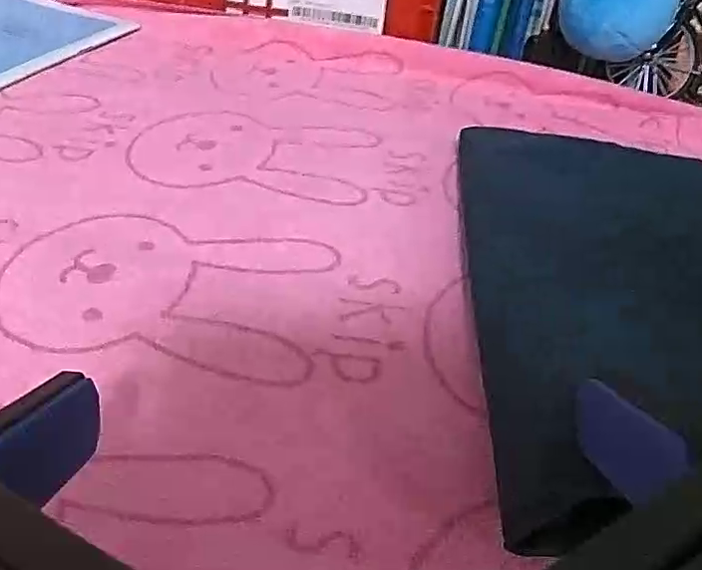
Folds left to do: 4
I'd like the distance from the camera to the pink bunny-print towel at (x=109, y=254). I need it in cm. No need to be exact. Answer in a sentence.
Its depth is about 22 centimetres.
Given the spot at pixel (x=623, y=539) and the spot at pixel (x=260, y=458), return the one closer to the camera. Tell me briefly.
the spot at pixel (x=623, y=539)
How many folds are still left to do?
4 folds
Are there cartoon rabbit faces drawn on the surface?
Yes, the surface is printed with outlined rabbit faces.
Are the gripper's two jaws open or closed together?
Open, spread apart
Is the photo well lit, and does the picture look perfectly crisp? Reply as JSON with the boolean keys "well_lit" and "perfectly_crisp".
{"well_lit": true, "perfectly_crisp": false}
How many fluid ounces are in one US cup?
There are 8 US fluid ounces in one US cup.
